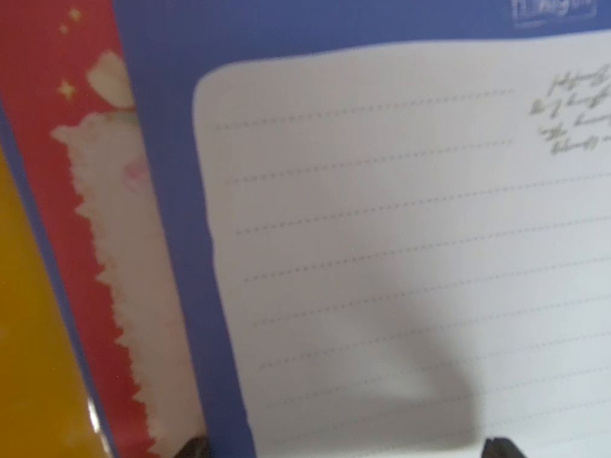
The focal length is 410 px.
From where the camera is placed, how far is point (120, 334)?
3.60 inches

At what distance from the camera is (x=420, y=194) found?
81mm

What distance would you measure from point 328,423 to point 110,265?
5.9 cm

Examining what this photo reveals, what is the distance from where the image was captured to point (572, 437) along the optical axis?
10.0cm

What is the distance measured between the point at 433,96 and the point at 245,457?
87mm

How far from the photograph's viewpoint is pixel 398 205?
8.2 cm

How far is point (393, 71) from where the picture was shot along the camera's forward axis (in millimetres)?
73

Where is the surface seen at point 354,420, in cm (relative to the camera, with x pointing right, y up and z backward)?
(1.2, -4.3, -9.8)

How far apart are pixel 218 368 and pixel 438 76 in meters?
0.074

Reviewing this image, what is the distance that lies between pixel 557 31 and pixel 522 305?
0.054 metres

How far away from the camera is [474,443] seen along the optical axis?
101mm

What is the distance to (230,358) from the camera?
9.3cm

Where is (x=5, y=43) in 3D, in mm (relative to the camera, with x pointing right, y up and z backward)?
(-50, 29, -73)

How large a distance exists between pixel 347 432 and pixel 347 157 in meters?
0.062

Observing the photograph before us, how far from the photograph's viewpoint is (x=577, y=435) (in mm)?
99

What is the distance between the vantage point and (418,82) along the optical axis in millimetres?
73

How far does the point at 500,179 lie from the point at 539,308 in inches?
1.24

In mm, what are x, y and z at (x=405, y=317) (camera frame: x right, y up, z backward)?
(23, -19, -90)
